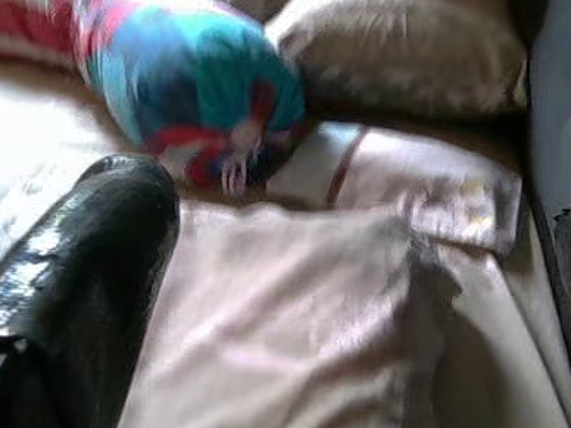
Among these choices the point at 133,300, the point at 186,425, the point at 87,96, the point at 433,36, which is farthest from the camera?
the point at 87,96

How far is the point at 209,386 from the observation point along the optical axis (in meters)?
0.356

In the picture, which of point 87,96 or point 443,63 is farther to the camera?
point 87,96

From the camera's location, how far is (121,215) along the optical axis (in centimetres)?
8.1

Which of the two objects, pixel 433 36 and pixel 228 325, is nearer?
pixel 228 325

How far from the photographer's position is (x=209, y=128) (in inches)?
26.72

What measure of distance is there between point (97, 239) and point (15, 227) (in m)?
0.668

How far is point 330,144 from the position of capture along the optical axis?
737 millimetres

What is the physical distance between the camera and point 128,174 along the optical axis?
9.3 centimetres

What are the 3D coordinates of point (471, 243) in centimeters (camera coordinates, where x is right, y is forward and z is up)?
(20.2, 62.0, -3.2)

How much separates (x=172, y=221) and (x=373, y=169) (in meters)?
0.611

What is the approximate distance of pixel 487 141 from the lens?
0.796 m

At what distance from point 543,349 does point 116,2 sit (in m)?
0.696

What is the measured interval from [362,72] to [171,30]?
10.43 inches

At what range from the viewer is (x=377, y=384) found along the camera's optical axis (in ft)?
1.140

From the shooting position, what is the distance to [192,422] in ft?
1.096

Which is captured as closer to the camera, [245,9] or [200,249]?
[200,249]

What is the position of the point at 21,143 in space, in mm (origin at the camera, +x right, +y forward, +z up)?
(-372, 867, 100)

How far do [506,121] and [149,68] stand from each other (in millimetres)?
488

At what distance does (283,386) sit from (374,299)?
0.313 ft

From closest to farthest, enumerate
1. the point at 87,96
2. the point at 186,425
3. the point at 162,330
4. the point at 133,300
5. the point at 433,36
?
1. the point at 133,300
2. the point at 186,425
3. the point at 162,330
4. the point at 433,36
5. the point at 87,96

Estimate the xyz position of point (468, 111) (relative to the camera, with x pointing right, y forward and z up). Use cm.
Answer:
(25.8, 80.6, 14.4)

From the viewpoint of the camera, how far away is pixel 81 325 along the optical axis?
2.58 inches
